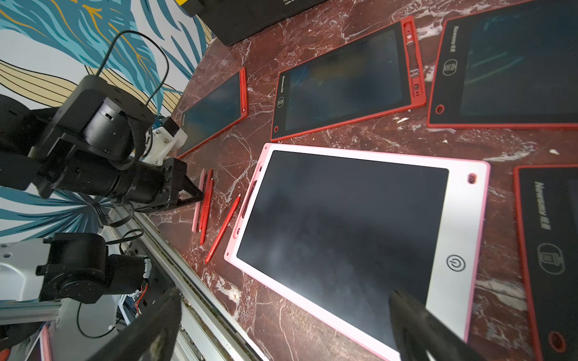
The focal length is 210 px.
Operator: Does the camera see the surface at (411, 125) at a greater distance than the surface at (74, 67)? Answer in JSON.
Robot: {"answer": false}
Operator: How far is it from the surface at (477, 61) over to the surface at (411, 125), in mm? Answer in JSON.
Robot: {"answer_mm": 89}
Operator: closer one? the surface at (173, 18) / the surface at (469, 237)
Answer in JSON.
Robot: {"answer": "surface at (469, 237)"}
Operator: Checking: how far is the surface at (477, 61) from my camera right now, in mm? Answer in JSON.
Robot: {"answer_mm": 236}
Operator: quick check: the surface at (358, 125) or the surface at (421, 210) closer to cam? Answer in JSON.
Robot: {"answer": "surface at (421, 210)"}
